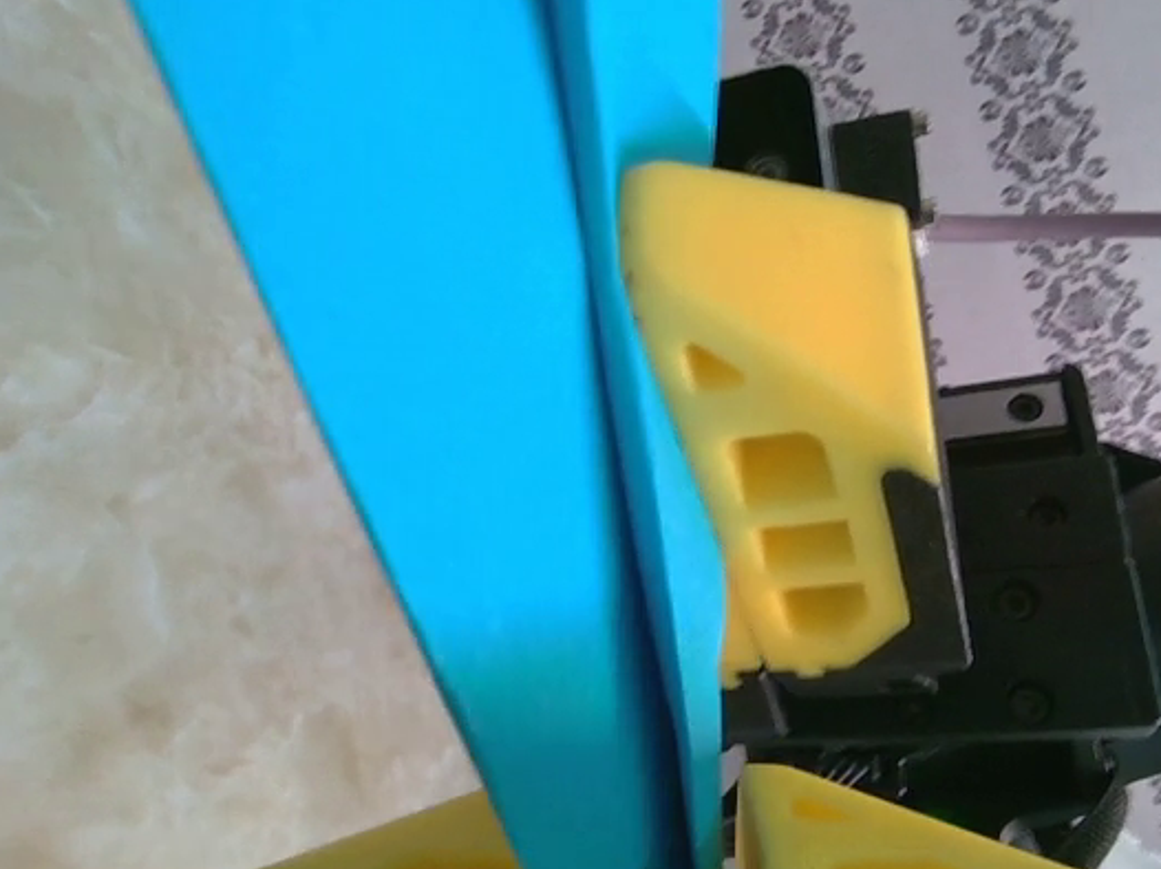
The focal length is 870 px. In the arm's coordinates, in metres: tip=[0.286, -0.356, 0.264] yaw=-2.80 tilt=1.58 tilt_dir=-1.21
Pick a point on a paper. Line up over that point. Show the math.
Paper: pixel (396, 281)
Where the gripper would land: left of the picture
Error right in the picture ≈ -0.062 m, ignoring height (the point only appears right of the landing spot because of the viewpoint)
Error up in the picture ≈ -0.022 m
Picture right, in the arm's axes = (cos(yaw), sin(yaw)) = (cos(-2.80), sin(-2.80)) = (-0.942, -0.335)
Picture up, in the arm's axes = (-sin(yaw), cos(yaw)) = (0.335, -0.942)
Move = error right × picture right + error up × picture up = -0.062 × (-0.942, -0.335) + (-0.022) × (0.335, -0.942) = (0.051, 0.041) m
Target = tip + move = (0.286, -0.356) + (0.051, 0.041) = (0.337, -0.315) m
Length of the move = √(0.051² + 0.041²) = 0.065 m
Lined up before moving (within 0.02 m)? 0.065 ≥ 0.02, so no
